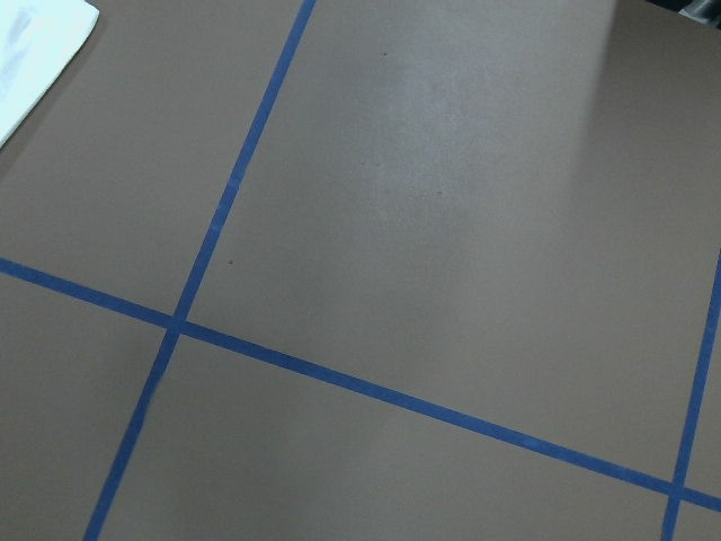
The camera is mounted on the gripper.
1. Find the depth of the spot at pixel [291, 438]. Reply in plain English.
Estimated at 379 mm.
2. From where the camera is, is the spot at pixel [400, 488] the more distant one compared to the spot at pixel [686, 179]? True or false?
false
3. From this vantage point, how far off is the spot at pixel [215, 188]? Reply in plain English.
The spot at pixel [215, 188] sits about 405 mm away.
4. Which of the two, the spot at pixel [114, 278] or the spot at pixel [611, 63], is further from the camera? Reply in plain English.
The more distant is the spot at pixel [611, 63].
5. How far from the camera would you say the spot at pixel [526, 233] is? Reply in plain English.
The camera is 420 mm from the spot at pixel [526, 233].
